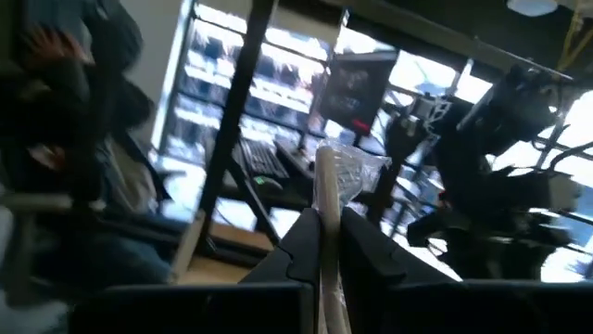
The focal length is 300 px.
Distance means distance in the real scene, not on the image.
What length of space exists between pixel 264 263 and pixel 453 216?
256 millimetres

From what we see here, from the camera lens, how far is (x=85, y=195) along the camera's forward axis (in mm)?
607

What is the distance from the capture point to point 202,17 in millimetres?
2948

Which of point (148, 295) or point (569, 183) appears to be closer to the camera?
point (148, 295)

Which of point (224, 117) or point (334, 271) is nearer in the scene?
point (334, 271)

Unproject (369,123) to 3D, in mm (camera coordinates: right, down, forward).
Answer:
(240, -153, 1077)

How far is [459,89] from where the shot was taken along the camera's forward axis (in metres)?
3.469

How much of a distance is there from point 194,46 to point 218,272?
2.961 m

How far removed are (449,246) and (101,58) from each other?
59.1 cm

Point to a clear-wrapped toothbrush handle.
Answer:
(330, 200)

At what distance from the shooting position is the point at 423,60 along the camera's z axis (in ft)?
11.076

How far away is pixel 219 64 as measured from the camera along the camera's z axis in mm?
3115

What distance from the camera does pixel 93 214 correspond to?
2.021ft

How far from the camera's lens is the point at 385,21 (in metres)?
3.228

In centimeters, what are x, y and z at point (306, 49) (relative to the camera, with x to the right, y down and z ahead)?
(4.0, -124.3, 318.4)

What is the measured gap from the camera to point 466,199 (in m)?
0.313

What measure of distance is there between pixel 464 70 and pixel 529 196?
146.50 inches

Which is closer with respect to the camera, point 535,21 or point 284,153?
point 284,153
